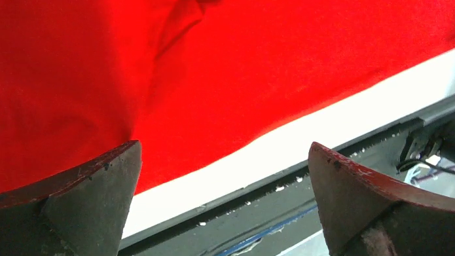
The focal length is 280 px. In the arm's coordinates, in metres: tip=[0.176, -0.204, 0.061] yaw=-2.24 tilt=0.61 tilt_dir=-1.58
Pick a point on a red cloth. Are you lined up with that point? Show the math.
Red cloth: pixel (113, 48)
Spot straight below the gripper: (184, 105)
Offset right in the picture ≈ -0.038 m
Offset up in the picture ≈ 0.045 m
Picture right, in the arm's axes = (cos(yaw), sin(yaw)) = (cos(-2.24), sin(-2.24)) = (-0.620, -0.784)
Picture up, in the arm's axes = (-sin(yaw), cos(yaw)) = (0.784, -0.620)
Move = offset right × picture right + offset up × picture up = -0.038 × (-0.620, -0.784) + 0.045 × (0.784, -0.620) = (0.059, 0.002) m
Goal = tip + move = (0.176, -0.204) + (0.059, 0.002) = (0.235, -0.202) m
Length of the move = √(0.059² + 0.002²) = 0.059 m
Lined up (within 0.02 m)? 0.059 ≥ 0.02, so no
